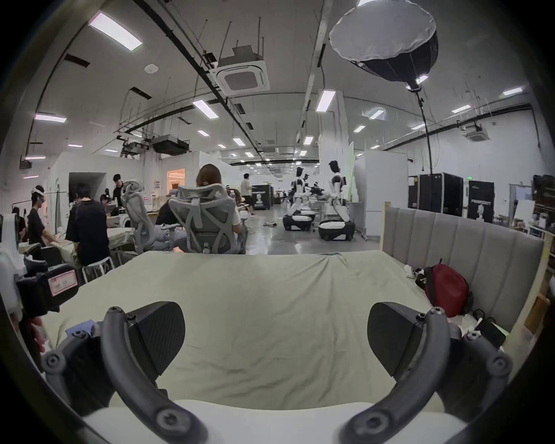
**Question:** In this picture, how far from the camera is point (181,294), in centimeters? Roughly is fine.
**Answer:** Looks like 63 centimeters.

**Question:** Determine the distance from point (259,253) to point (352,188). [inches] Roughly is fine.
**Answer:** Just about 99 inches.

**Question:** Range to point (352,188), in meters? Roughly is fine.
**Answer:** The depth is 3.42 meters.

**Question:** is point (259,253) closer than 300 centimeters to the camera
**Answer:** yes

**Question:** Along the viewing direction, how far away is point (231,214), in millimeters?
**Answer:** 1190 millimeters, roughly.

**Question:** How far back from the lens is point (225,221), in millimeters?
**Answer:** Approximately 1204 millimeters.

